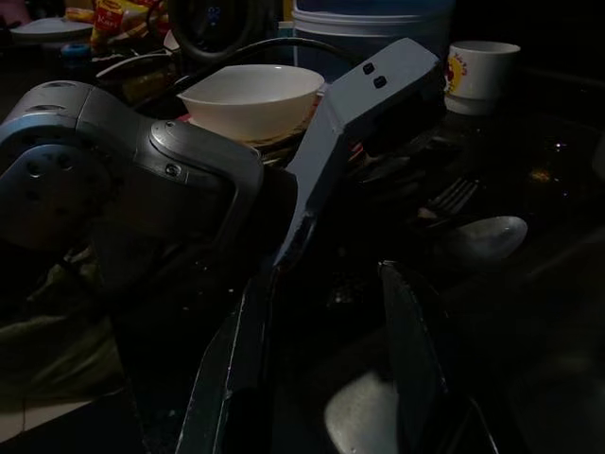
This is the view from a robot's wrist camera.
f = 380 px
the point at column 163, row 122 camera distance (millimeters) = 177
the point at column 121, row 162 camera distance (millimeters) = 159
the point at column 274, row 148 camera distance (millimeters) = 374
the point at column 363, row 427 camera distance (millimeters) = 184
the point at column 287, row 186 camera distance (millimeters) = 197
